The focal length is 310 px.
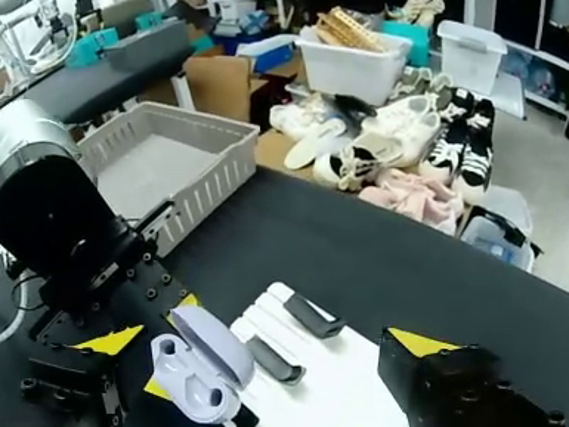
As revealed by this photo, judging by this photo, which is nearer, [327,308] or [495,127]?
[327,308]

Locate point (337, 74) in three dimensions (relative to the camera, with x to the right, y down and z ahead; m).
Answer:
(0.211, -0.537, 1.112)

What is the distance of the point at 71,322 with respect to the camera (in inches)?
5.84

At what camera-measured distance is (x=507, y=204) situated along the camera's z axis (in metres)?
1.35

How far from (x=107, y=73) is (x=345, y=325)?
1.52 metres

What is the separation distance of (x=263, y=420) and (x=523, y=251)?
1.15m

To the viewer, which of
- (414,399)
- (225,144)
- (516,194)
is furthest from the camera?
(516,194)

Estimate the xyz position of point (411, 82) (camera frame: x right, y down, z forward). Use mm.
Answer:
(490, -501, 1049)

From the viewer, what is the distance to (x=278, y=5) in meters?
2.93

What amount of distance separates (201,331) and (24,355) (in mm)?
406

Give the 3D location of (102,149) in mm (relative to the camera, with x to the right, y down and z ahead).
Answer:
(-381, -136, 568)

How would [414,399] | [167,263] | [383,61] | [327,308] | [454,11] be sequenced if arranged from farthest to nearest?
[454,11] → [383,61] → [167,263] → [327,308] → [414,399]

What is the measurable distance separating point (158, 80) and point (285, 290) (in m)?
1.25

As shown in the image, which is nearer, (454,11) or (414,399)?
(414,399)

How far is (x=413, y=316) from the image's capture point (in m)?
0.32

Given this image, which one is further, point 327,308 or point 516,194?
point 516,194

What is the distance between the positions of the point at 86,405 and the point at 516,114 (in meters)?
1.47

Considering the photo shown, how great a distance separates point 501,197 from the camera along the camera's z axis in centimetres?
138.8

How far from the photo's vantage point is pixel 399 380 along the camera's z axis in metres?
0.08

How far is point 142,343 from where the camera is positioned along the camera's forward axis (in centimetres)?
9.1

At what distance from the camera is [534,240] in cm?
120.2

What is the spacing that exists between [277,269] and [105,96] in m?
1.10

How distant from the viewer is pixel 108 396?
61 millimetres
